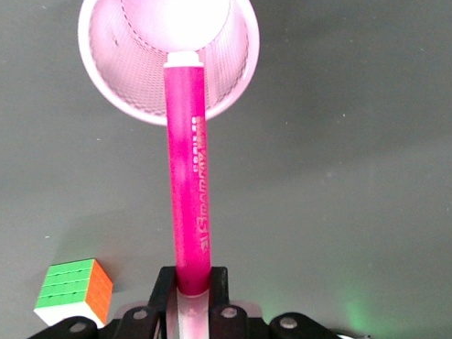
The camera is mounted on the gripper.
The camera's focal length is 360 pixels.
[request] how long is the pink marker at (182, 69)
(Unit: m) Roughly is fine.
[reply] 0.10 meters
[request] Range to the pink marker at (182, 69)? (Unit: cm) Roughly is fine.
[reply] 13 centimeters
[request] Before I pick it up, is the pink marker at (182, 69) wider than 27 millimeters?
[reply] no
